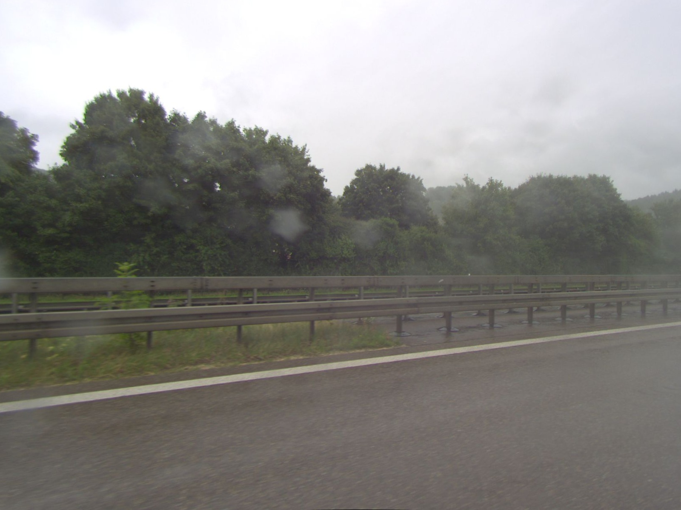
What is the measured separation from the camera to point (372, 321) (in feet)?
26.2

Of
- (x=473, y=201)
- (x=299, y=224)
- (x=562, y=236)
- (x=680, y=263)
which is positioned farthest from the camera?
(x=680, y=263)

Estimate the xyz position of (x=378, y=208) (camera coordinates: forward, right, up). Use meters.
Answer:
(48.81, 4.47, 5.24)

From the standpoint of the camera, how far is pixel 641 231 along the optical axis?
56726mm

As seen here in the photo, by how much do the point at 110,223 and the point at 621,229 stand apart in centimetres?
5203

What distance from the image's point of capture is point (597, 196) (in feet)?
157

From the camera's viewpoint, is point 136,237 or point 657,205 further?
point 657,205

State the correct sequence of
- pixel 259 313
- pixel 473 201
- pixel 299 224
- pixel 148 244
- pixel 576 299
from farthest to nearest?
1. pixel 473 201
2. pixel 299 224
3. pixel 148 244
4. pixel 576 299
5. pixel 259 313

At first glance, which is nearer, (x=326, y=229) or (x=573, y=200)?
(x=326, y=229)

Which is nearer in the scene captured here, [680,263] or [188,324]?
[188,324]

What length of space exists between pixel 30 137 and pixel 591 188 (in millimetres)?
54576

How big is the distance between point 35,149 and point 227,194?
16249 millimetres

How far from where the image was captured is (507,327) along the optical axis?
29.1ft

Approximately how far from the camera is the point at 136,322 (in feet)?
19.3

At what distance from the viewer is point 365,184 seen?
4292 centimetres

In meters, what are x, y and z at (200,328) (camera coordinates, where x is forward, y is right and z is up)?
(7.34, -2.40, -1.21)

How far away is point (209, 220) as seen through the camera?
2936 centimetres

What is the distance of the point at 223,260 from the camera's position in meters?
29.5

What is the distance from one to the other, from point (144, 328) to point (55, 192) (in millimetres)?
25287

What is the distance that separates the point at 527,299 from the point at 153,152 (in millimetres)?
24324

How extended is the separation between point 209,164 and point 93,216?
31.3ft

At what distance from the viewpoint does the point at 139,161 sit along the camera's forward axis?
26418mm

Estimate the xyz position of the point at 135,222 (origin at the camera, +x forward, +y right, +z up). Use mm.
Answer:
(27298, -12944, 1986)
